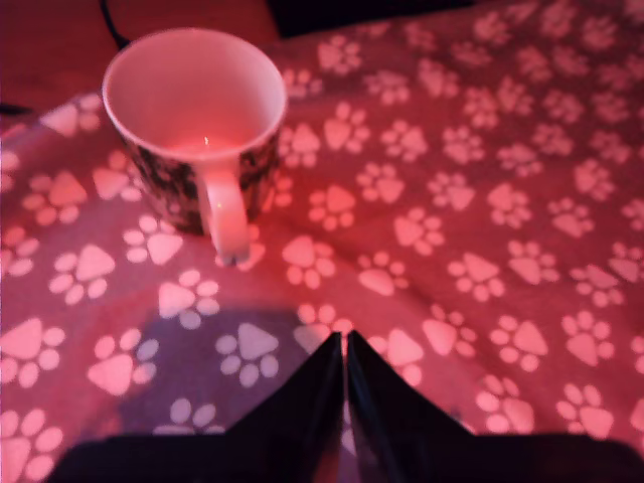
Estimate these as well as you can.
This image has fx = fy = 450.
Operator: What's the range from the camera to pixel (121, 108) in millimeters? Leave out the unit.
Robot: 215
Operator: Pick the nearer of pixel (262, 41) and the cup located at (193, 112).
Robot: cup located at (193, 112)
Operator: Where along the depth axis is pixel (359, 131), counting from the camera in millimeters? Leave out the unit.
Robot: 314
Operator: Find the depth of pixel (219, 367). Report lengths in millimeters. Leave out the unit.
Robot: 230
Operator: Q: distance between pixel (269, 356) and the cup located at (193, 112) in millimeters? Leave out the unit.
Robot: 145
